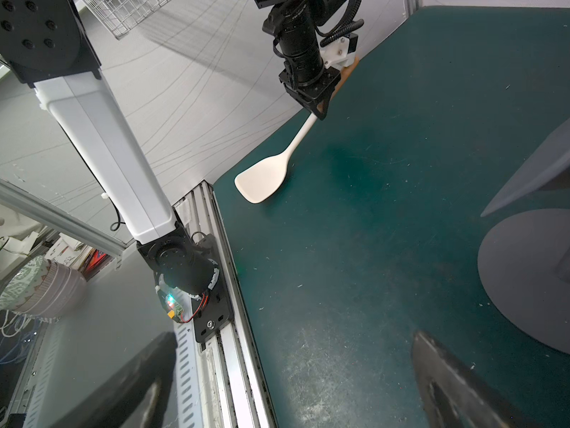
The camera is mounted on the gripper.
| depth to the point at [62, 60] (millimeters) | 216 |
| depth to the cream spatula at pixel [262, 181] (millimeters) | 521 |
| depth to the point at [118, 181] (millimeters) | 284 |
| depth to the point at [569, 347] (millimeters) | 205 |
| depth to the point at [423, 317] (millimeters) | 270 |
| depth to the point at [523, 49] (millimeters) | 404 |
| line length the cream spatula at pixel [262, 181] to the point at [62, 60] (millimeters) | 346 |
